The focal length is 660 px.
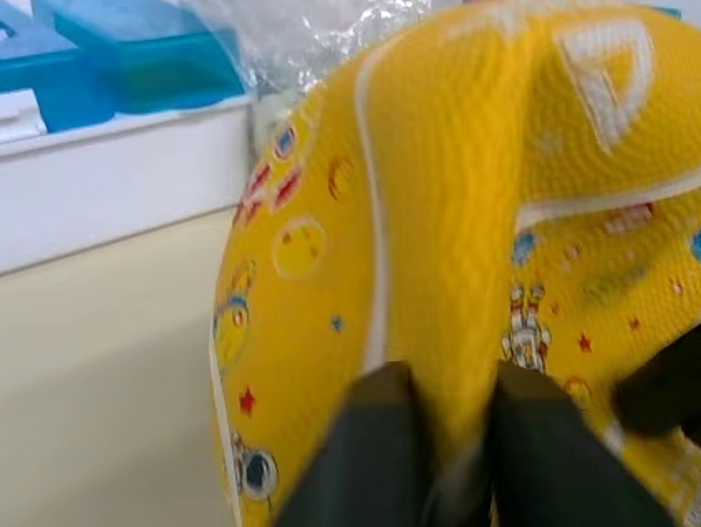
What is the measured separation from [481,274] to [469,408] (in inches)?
0.66

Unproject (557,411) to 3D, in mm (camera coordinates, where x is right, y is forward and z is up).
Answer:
(23, 72, -17)

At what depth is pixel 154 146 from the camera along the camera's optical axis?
347 millimetres

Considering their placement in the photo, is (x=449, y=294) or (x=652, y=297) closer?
(x=449, y=294)

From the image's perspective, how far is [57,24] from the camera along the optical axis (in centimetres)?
39.5

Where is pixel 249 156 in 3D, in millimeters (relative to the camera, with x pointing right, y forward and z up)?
(-57, 382, 60)

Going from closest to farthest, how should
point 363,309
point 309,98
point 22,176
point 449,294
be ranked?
point 449,294 → point 363,309 → point 309,98 → point 22,176

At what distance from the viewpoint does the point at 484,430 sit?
79 millimetres

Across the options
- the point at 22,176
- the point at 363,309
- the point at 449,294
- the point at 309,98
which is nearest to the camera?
the point at 449,294

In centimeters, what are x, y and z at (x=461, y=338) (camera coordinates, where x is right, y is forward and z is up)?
(1.4, 8.0, -0.9)

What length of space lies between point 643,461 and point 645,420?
1.1 centimetres

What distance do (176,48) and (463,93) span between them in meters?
0.285

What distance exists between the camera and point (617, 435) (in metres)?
0.147

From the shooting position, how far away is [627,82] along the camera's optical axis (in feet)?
0.358

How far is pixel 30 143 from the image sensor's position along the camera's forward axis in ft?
1.011

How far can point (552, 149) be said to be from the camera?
0.113 m

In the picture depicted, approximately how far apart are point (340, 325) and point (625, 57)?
65mm

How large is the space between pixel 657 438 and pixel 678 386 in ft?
0.055

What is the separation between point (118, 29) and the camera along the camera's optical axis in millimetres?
357

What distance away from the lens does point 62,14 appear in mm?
389

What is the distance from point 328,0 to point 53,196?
17.5cm

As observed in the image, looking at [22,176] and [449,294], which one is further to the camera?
[22,176]

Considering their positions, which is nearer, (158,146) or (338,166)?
(338,166)
